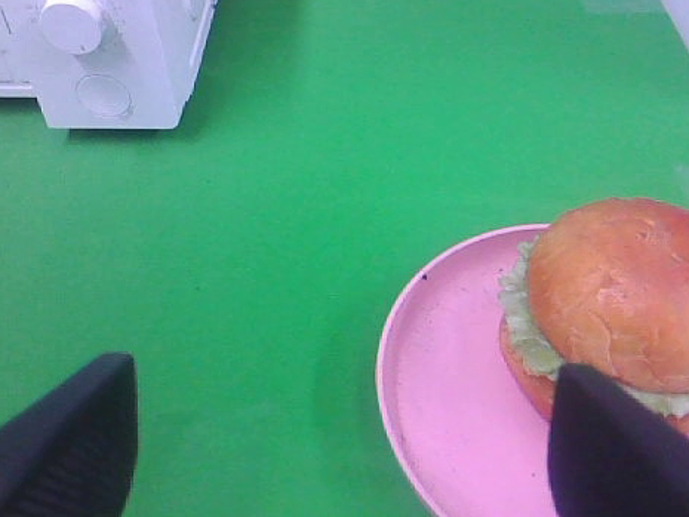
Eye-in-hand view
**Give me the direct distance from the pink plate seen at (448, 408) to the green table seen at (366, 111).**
9.8in

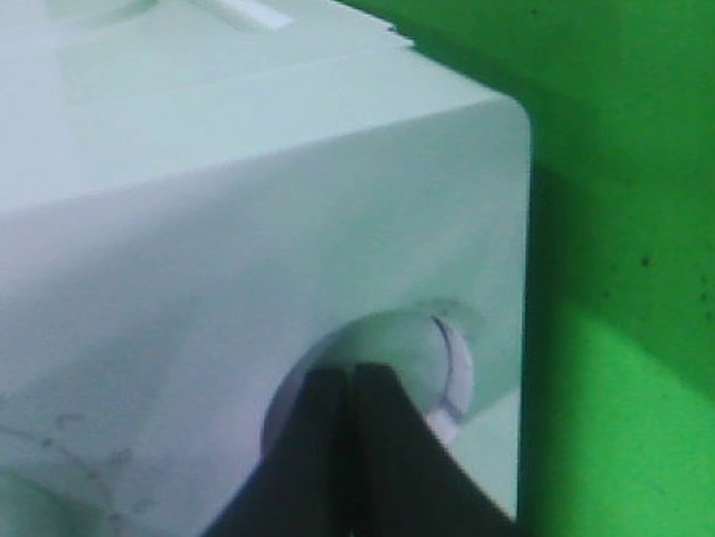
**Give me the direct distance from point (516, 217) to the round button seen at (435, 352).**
0.9in

